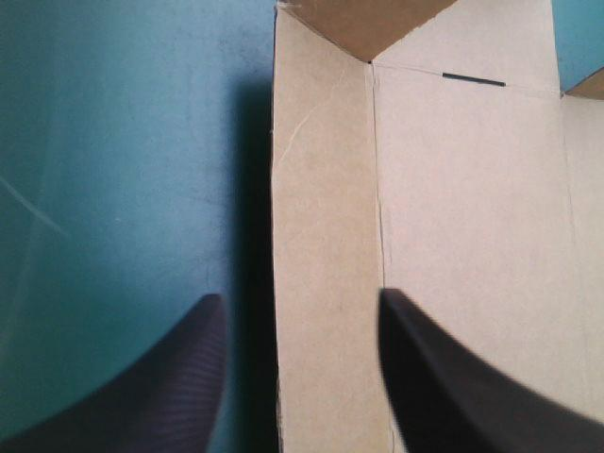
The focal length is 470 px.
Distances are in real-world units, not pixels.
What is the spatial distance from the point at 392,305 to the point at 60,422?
0.223ft

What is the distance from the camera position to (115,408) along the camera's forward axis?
7.0cm

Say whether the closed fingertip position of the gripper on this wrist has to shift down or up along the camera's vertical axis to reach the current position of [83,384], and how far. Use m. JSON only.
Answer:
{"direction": "down", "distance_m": 0.049}

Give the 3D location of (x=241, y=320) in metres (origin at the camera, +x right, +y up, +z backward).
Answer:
(-0.030, -0.061, -0.244)

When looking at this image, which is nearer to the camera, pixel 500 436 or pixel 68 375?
pixel 500 436

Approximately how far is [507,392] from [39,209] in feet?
0.679

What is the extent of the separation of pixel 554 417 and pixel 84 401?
69 mm

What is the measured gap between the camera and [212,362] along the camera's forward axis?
4.10 inches

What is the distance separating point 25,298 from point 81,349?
0.109ft

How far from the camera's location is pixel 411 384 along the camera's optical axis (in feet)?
0.309

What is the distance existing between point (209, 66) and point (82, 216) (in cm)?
10.4

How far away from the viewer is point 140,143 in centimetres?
23.5

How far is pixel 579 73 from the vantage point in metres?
0.399

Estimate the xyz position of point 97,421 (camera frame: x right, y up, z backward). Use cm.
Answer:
(-2.8, -3.1, -6.7)

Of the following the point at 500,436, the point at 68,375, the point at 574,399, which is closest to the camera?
the point at 500,436

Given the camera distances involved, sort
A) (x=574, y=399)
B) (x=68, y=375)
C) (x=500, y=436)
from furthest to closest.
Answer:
(x=574, y=399) > (x=68, y=375) > (x=500, y=436)

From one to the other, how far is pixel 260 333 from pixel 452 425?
185 mm

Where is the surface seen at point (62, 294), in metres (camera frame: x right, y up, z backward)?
(-0.106, -0.041, -0.212)

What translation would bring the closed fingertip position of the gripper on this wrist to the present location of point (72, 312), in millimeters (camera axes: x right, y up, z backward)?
(-103, -18, -93)

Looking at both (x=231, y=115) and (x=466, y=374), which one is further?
(x=231, y=115)

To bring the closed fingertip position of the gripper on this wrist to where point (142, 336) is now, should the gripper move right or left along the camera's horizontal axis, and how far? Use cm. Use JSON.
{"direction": "left", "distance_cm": 7.6}

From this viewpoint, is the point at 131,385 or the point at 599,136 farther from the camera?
the point at 599,136

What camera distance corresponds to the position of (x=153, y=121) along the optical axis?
0.240 meters

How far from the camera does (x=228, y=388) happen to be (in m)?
0.237

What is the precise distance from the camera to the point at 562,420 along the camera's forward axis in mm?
64

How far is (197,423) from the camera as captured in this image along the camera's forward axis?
0.093 m

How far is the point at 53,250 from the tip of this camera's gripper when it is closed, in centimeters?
14.6
